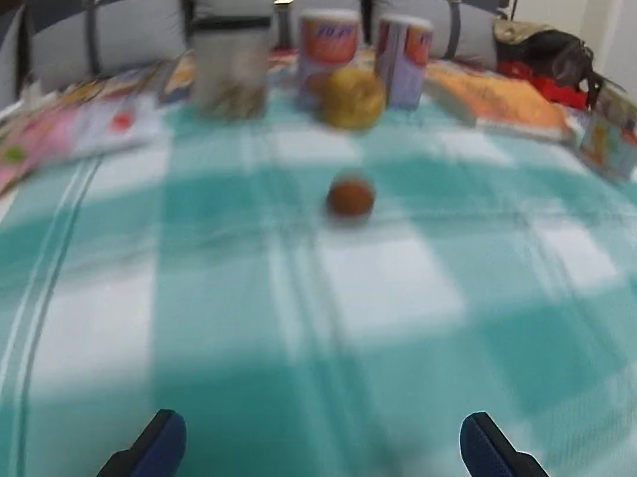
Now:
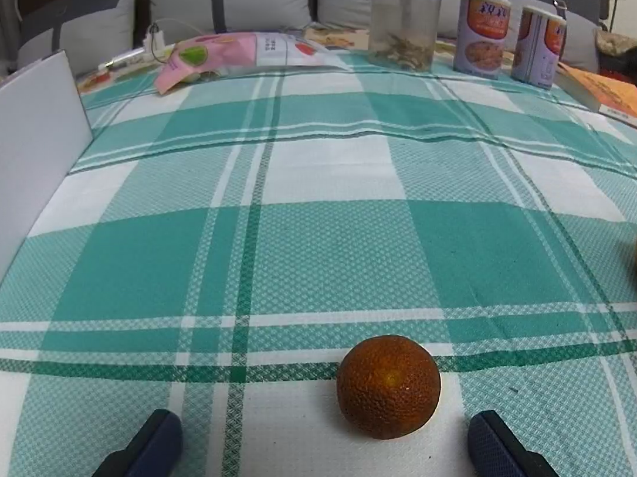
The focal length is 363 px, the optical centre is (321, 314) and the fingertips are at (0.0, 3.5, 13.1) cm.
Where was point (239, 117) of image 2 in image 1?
[39, 240]
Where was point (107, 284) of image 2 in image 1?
out of view
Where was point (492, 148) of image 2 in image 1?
[287, 244]
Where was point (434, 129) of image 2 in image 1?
[221, 226]
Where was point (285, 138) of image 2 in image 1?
[69, 270]
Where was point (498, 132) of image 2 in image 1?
[310, 210]
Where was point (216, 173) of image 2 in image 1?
[6, 333]
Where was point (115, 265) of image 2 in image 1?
out of view
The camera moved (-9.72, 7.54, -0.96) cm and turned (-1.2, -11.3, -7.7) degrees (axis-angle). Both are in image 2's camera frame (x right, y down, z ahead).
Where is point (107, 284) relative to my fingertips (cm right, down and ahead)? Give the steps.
In image 1: out of view, so can't triangulate
Depth by eye ≈ 15.3 cm
Right of the camera ≈ -10.3 cm
Down from the camera ≈ -1.4 cm
Offset = (right, down, depth) - fingertips = (-10.3, -1.4, 15.3) - (0.0, 3.5, 13.1) = (-10.3, -4.9, 2.2) cm
Is that point where the fingertips would close? no
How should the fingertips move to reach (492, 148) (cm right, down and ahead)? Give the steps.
In image 1: (287, 244)
Lens distortion: too large to triangulate
Depth by eye ≈ 22.7 cm
Right of the camera ≈ 12.7 cm
Down from the camera ≈ -12.3 cm
Offset = (right, down, depth) - fingertips = (12.7, -12.3, 22.7) - (0.0, 3.5, 13.1) = (12.7, -15.8, 9.6) cm
Is that point where the fingertips would close? no
